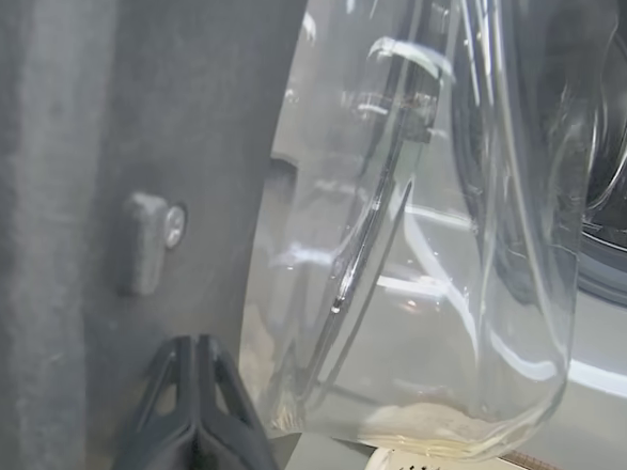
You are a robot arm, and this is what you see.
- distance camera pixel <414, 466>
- about 53.3 centimetres
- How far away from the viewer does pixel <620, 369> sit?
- about 51.0 centimetres
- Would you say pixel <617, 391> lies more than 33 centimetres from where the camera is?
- yes
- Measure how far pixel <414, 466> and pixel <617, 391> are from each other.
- about 18.5 centimetres
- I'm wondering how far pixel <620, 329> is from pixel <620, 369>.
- about 3.9 centimetres
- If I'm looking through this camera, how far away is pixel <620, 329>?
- about 49.9 centimetres
